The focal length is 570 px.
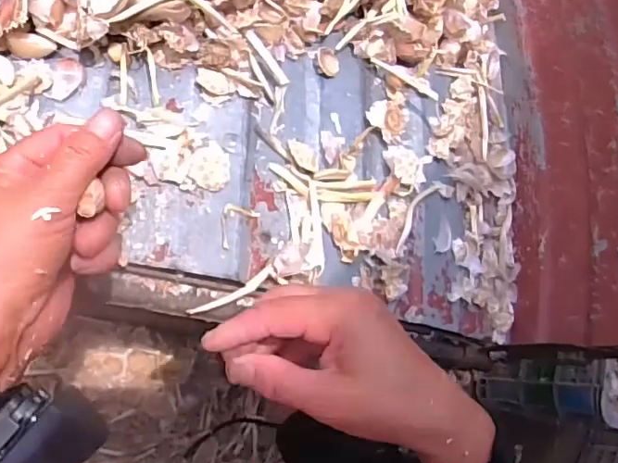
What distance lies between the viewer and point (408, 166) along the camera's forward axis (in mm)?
434

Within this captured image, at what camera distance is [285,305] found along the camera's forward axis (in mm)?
278

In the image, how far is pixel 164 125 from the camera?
0.348 m

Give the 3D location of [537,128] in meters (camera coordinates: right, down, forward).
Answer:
(0.209, -0.097, 0.479)

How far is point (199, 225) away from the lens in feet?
1.118

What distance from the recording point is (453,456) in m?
0.256

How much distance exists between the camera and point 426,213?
1.438 ft

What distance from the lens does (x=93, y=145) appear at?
0.222 m

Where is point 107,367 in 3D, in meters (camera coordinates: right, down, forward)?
(-0.197, 0.133, 0.525)

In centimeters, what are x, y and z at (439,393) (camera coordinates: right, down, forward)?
(6.4, 7.2, 25.8)

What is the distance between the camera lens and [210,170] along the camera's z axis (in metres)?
0.350

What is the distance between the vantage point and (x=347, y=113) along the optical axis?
1.400ft
